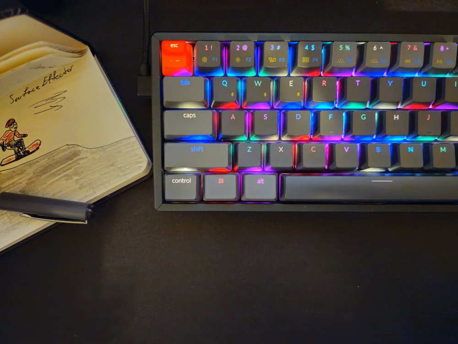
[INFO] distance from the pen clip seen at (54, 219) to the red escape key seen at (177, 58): 12 cm
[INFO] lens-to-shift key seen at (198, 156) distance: 22 cm
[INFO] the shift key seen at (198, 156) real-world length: 4 cm
